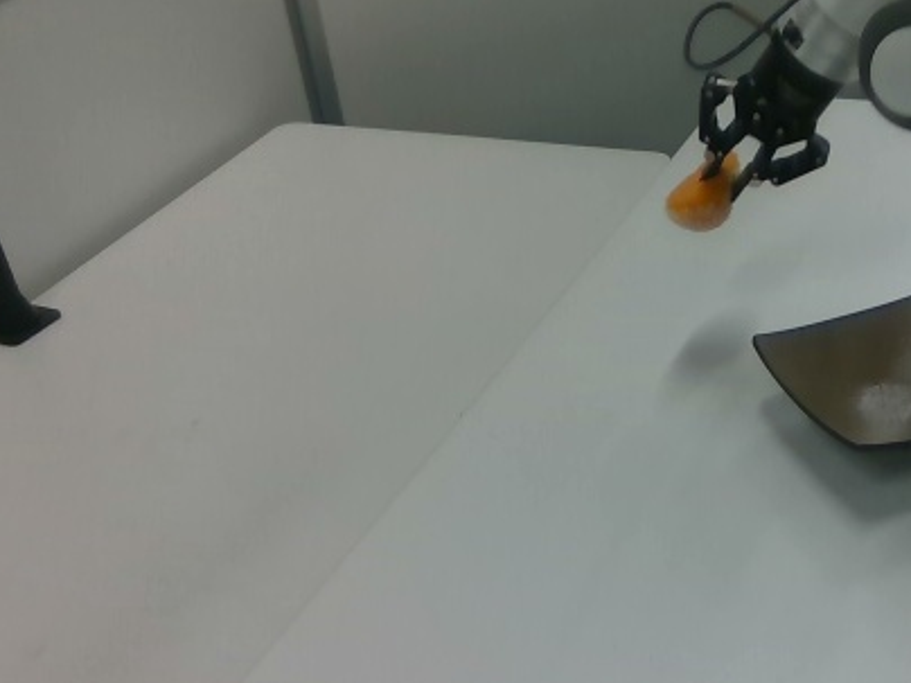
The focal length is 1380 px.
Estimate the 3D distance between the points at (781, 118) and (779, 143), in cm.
2.3
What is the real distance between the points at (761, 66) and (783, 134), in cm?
6.8
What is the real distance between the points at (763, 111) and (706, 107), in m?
0.05
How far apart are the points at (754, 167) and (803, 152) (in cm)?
4.9
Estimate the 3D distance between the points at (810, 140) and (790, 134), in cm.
2.2
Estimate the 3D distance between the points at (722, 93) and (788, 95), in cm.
7.5
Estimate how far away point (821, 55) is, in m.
1.15
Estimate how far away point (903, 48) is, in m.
1.02
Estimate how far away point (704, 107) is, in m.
1.25
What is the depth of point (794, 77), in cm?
118.0
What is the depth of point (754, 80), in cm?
121.2
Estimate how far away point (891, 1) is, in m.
1.11
